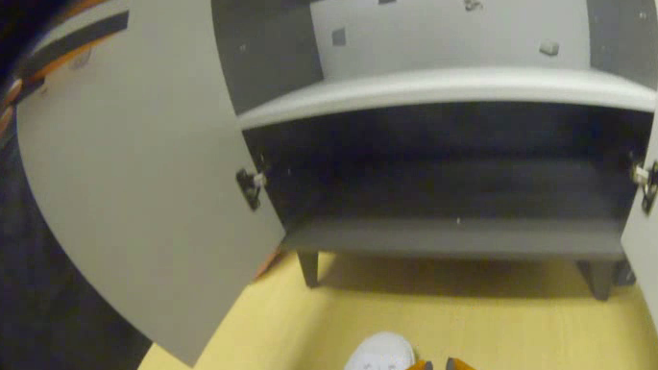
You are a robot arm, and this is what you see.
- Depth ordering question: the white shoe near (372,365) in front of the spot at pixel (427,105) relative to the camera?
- yep
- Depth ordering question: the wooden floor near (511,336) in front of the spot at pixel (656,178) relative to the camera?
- nope
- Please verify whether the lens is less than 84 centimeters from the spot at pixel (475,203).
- yep
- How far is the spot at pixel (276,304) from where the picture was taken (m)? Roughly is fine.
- 0.48 meters
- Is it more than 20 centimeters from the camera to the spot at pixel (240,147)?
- yep
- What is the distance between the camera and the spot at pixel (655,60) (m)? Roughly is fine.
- 0.15 meters
